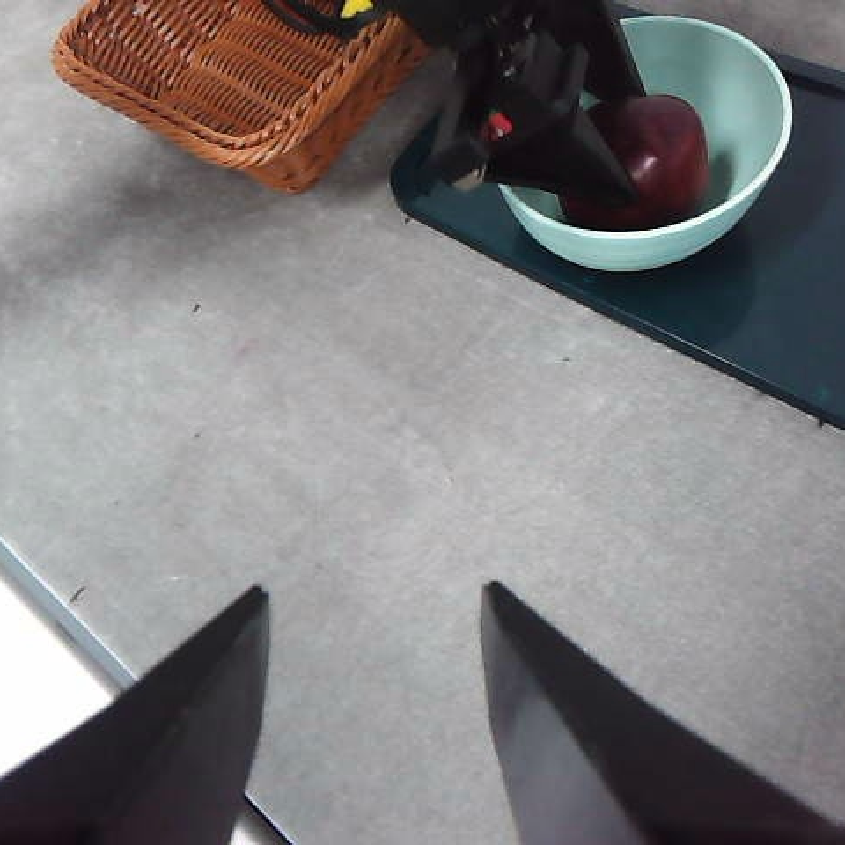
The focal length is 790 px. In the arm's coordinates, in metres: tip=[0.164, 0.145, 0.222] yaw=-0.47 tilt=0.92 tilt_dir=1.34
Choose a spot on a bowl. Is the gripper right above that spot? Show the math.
Bowl: pixel (752, 141)
Going straight down, the gripper lands at: (533, 762)
Offset right in the image ≈ 0.118 m
Offset up in the image ≈ 0.233 m
Image right, in the arm's axes = (cos(yaw), sin(yaw)) = (cos(-0.47), sin(-0.47)) = (0.892, -0.453)
Image up, in the arm's axes = (-sin(yaw), cos(yaw)) = (0.453, 0.892)
Move = offset right * image right + offset up * image up = 0.118 * (0.892, -0.453) + 0.233 * (0.453, 0.892) = (0.211, 0.154) m
Goal = tip + move = (0.164, 0.145) + (0.211, 0.154) = (0.375, 0.299) m
Distance to move = sqrt(0.211^2 + 0.154^2) = 0.261 m
Lined up (within 0.02 m)? 0.261 >= 0.02, so no
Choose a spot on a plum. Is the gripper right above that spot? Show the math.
Plum: pixel (659, 148)
Going straight down, the gripper lands at: (533, 762)
Offset right in the image ≈ 0.078 m
Offset up in the image ≈ 0.216 m
Image right, in the arm's axes = (cos(yaw), sin(yaw)) = (cos(-0.47), sin(-0.47)) = (0.892, -0.453)
Image up, in the arm's axes = (-sin(yaw), cos(yaw)) = (0.453, 0.892)
Move = offset right * image right + offset up * image up = 0.078 * (0.892, -0.453) + 0.216 * (0.453, 0.892) = (0.167, 0.157) m
Goal = tip + move = (0.164, 0.145) + (0.167, 0.157) = (0.331, 0.302) m
Distance to move = sqrt(0.167^2 + 0.157^2) = 0.229 m
Lined up (within 0.02 m)? 0.229 >= 0.02, so no
